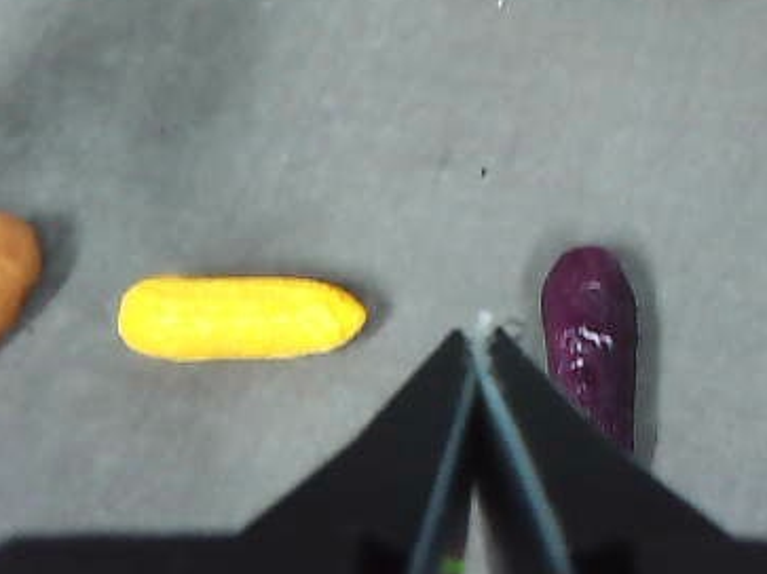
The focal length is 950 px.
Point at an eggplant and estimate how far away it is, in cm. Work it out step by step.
Location: (592, 328)
Endpoints: (546, 349), (637, 349)
Size in pixels = 637 - 546 = 91 px
Actual size ~ 4.1 cm
Distance from the camera = focal length * actual size / size in pixels = 950 * 4.1 / 91 = 42.8 cm
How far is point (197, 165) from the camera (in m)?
0.578
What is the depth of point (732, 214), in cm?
47.3
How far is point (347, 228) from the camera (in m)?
0.529
